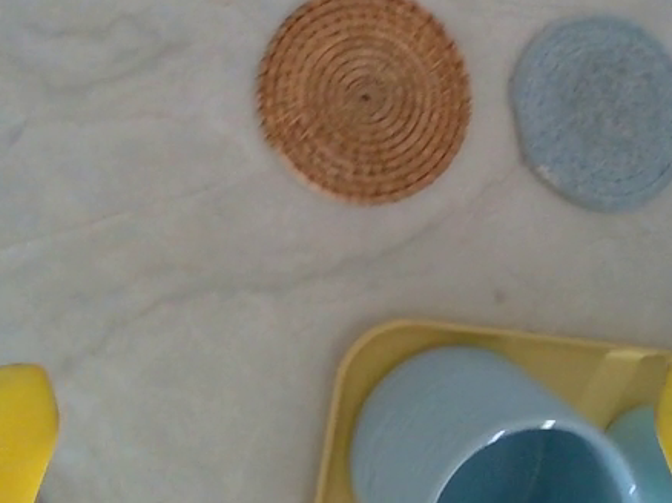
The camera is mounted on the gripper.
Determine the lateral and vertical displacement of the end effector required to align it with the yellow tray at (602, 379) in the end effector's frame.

The sideways and vertical offset from the gripper's axis to the yellow tray at (602, 379) is 13 cm to the right and 17 cm down.

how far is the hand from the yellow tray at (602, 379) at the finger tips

Distance is 27 cm.

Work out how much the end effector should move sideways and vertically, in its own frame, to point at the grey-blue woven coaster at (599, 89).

Move 13 cm to the right and 3 cm down.

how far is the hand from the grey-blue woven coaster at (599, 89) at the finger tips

Distance is 28 cm.

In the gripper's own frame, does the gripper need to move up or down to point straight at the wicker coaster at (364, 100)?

In gripper coordinates, pointing straight at the wicker coaster at (364, 100) requires the gripper to move down.

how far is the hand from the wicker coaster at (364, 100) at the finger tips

Distance is 22 cm.

